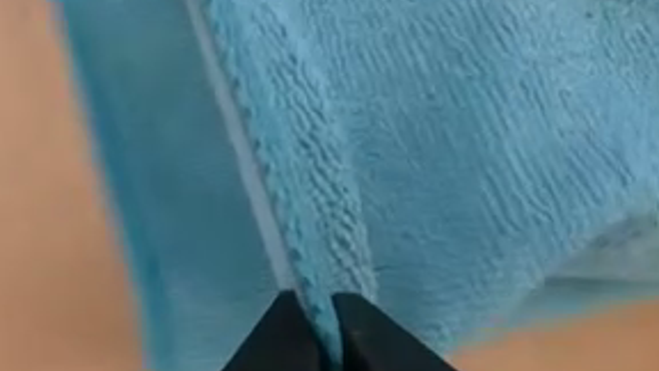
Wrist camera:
**Question:** How far off is point (330, 340) from whoever took this picture?
a. 4.3 centimetres b. 8.8 centimetres
**Answer:** b.

**Question:** how far between point (330, 340) and point (216, 365)
a. 7.3 centimetres b. 4.6 centimetres c. 11.6 centimetres
**Answer:** a.

**Question:** What distance is point (10, 346) from the camera at?
a. 7.3 centimetres b. 15.1 centimetres c. 65.0 centimetres d. 31.3 centimetres
**Answer:** b.

**Question:** Point (472, 218) — depth?
a. 15.9 centimetres b. 5.1 centimetres c. 9.0 centimetres d. 2.9 centimetres
**Answer:** a.

